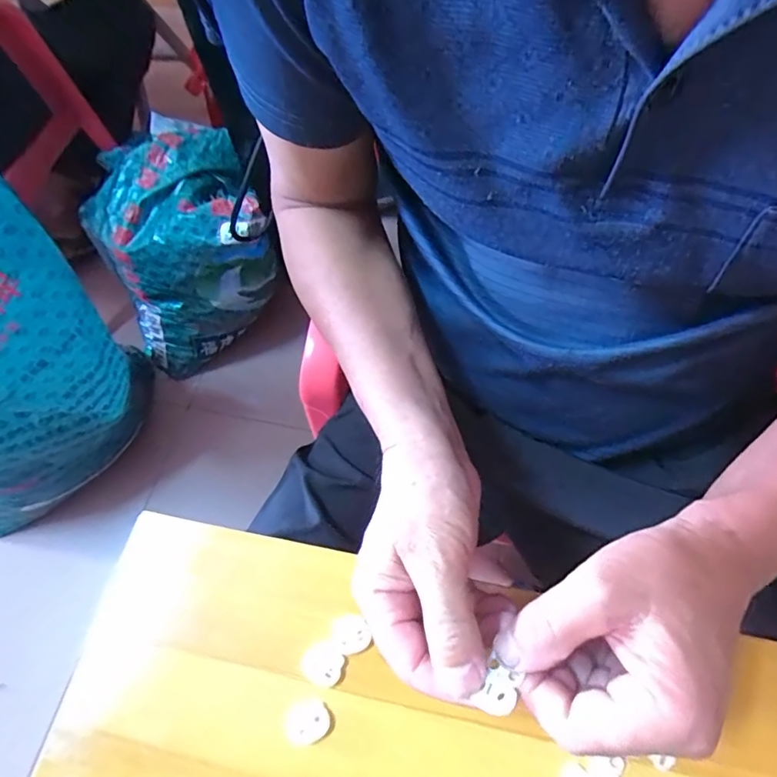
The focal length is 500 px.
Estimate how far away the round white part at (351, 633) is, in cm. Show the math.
Edge pixels: (330, 638), (372, 638)
True size ≈ 2.6 cm
Size in the image = 372 − 330 = 42 px
Distance from the camera = focal length × true size ÷ size in the image = 500 × 2.6 ÷ 42 = 31.0 cm
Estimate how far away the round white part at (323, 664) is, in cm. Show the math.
Edge pixels: (323, 641), (323, 688)
True size ≈ 2.8 cm
Size in the image = 688 − 641 = 47 px
Distance from the camera = focal length × true size ÷ size in the image = 500 × 2.8 ÷ 47 = 29.8 cm
